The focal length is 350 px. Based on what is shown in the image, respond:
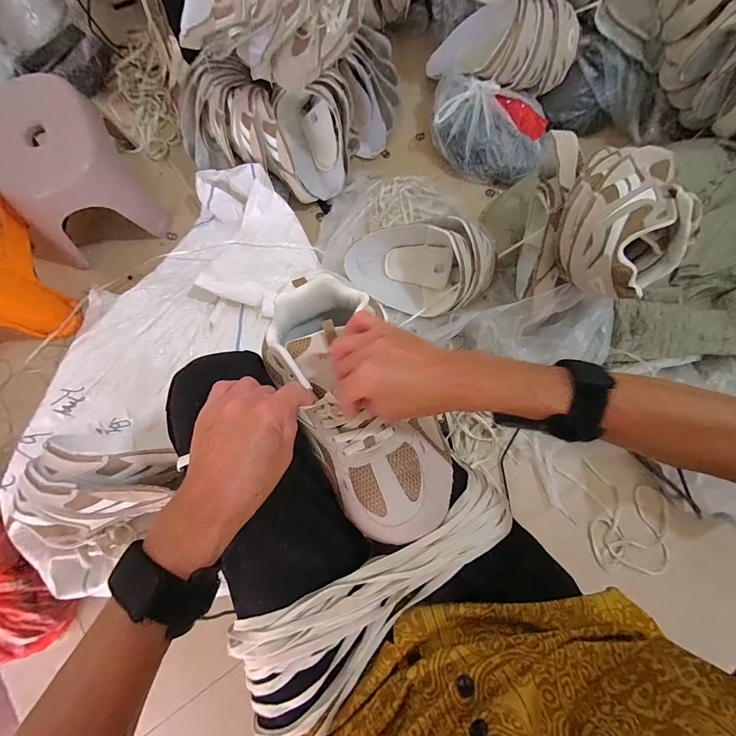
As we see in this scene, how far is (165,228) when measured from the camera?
0.772m

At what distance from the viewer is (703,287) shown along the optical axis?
650 millimetres

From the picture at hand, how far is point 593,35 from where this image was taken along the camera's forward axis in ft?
2.466

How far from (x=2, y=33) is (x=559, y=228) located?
1303 mm

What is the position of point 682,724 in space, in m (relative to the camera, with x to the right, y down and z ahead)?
(0.164, 0.186, 0.184)

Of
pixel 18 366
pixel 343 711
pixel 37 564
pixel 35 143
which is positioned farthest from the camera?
pixel 18 366

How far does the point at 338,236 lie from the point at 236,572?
0.612 metres

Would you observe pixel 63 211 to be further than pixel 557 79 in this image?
No

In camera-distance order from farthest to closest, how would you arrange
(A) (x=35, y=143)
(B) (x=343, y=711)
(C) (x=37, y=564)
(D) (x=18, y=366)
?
(D) (x=18, y=366) > (A) (x=35, y=143) > (C) (x=37, y=564) > (B) (x=343, y=711)

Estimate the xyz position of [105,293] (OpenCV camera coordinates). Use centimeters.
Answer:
(-54.8, -15.4, 73.4)

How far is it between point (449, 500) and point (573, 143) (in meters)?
0.557

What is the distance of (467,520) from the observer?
324 mm

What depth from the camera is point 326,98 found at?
729mm

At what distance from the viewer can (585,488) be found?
0.682m

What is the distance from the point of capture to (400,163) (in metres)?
0.823

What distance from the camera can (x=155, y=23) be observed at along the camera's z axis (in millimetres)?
775

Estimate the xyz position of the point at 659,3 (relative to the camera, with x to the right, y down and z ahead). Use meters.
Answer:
(0.587, -0.736, 0.710)

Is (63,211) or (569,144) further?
(63,211)

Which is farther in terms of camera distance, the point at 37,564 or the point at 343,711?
the point at 37,564

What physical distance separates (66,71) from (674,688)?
139.4cm

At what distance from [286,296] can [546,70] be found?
818mm

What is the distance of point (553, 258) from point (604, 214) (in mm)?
99

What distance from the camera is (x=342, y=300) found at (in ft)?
1.233
